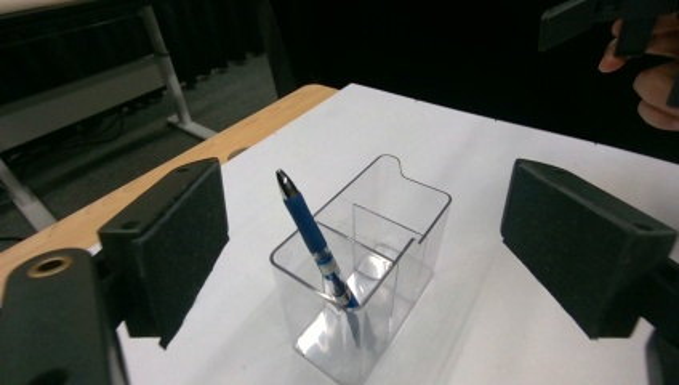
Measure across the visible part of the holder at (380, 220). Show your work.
Actual size ~ 15.2 cm
Opposite edges: (295, 350), (414, 181)
Size in the image = sqrt((414 - 295)**2 + (350 - 181)**2) = 207 px
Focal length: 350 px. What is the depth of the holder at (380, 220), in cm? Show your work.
Distance from the camera = focal length * actual size / size in the image = 350 * 15.2 / 207 = 25.7 cm
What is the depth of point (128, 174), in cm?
159.0
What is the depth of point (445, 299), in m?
0.28
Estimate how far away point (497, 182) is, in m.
0.39
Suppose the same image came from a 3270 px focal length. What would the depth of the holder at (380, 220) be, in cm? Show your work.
Distance from the camera = focal length * actual size / size in the image = 3270 * 15.2 / 207 = 240.1 cm
